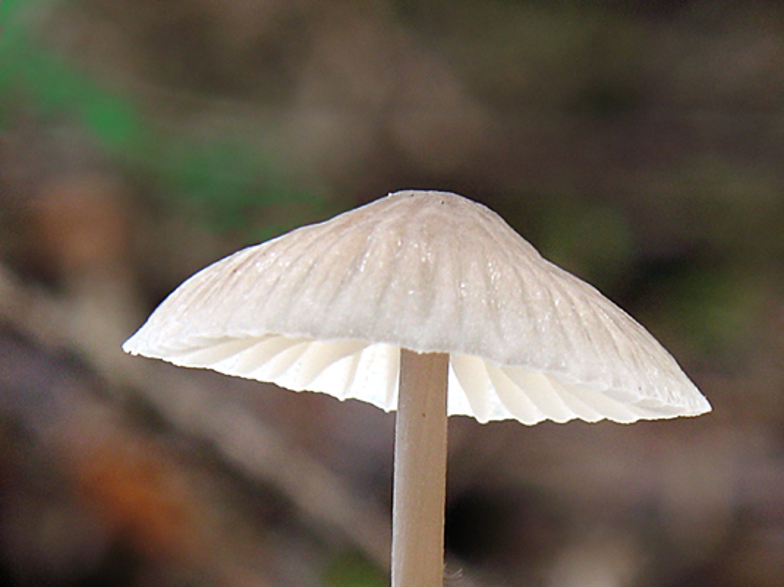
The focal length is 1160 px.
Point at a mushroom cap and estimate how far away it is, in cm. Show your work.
Location: (422, 309)
Opposite edges: (180, 287), (699, 393)
Apparent size = √((699 - 180)² + (393 - 287)²) = 530 px
Physical size ≈ 2.7 cm
Distance = focal length · physical size / apparent size = 1160 · 2.7 / 530 = 5.9 cm
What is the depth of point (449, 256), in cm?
5.8
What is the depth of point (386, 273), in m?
0.057
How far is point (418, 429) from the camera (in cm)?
6.8
